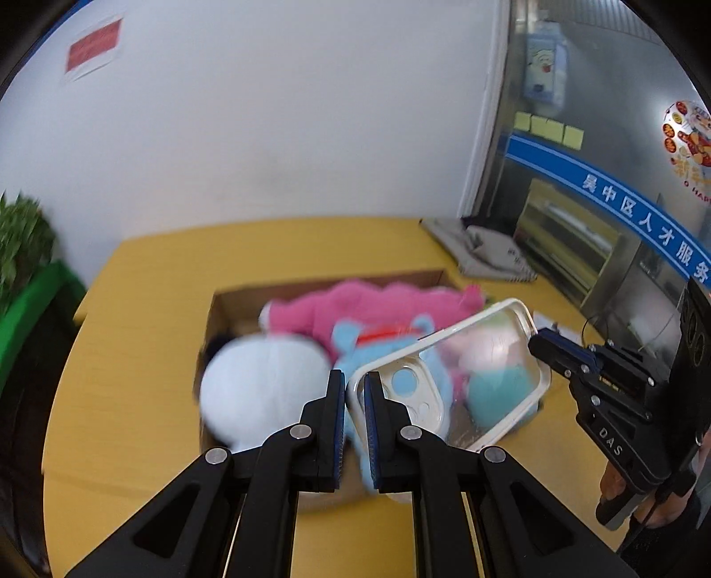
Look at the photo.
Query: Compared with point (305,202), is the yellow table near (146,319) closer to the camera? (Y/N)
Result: Y
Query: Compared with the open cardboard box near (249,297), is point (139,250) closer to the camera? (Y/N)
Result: N
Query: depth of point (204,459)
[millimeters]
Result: I'd say 60 mm.
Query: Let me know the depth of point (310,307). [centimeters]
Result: Somewhere near 39.7 cm.
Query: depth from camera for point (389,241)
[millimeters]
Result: Somewhere near 788 mm.
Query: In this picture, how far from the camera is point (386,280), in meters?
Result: Looks like 0.509 m.
